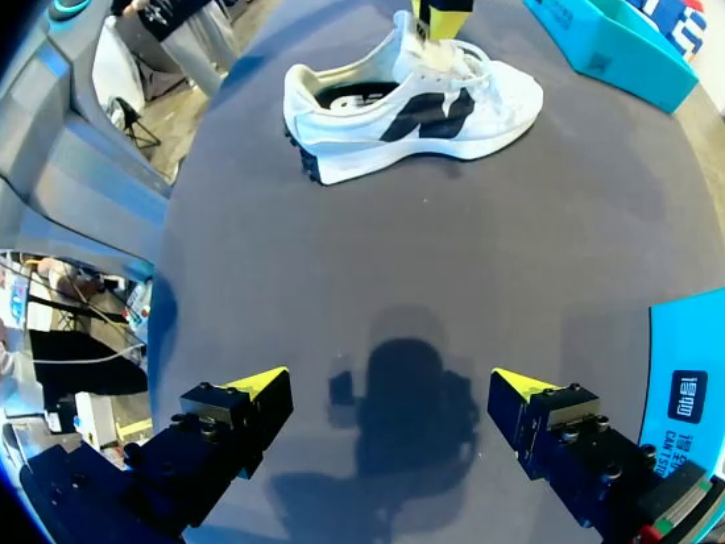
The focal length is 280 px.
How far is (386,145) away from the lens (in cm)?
24.7

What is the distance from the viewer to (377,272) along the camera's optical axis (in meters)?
0.258

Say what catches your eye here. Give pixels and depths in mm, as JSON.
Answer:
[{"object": "shoe", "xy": [406, 100], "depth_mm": 198}]

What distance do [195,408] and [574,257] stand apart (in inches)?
12.56

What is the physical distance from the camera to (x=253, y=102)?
349 mm

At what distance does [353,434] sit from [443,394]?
0.301 feet

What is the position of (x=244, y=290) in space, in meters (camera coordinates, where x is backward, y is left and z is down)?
(-0.278, 0.127, 0.019)

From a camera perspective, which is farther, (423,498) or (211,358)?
(211,358)

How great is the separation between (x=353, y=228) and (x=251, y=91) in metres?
0.321

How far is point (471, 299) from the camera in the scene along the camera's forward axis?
0.780 ft

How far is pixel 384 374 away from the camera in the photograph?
0.776ft

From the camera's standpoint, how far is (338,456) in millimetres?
225

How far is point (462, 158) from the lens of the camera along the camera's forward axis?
26.5cm

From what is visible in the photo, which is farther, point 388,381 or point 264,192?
point 264,192

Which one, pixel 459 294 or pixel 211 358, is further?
pixel 211 358

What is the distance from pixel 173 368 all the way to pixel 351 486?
0.819ft

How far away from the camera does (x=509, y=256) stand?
0.239 m

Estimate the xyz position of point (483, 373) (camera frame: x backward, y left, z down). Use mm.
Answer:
(-221, -107, 92)
